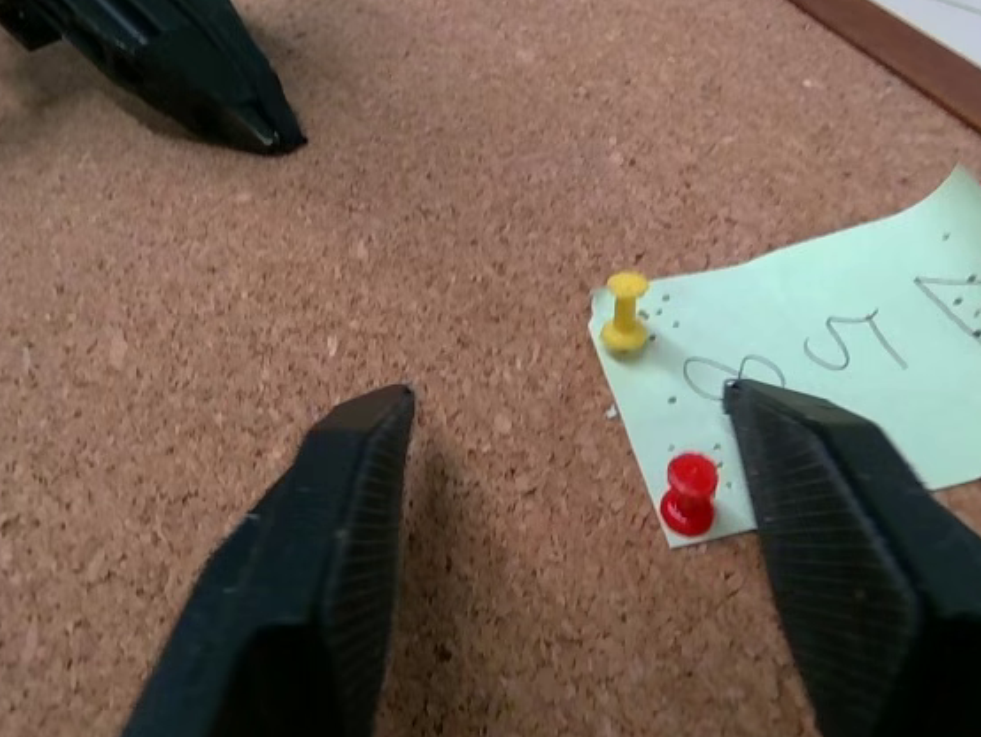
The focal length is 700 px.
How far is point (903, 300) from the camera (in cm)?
12.5
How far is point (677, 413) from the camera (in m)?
0.11
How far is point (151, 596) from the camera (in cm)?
9.7
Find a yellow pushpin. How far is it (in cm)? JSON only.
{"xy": [624, 309], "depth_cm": 11.3}
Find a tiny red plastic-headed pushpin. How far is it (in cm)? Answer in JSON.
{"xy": [689, 493], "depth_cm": 9.2}
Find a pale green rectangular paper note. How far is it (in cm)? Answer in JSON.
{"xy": [865, 360], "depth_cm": 11.6}
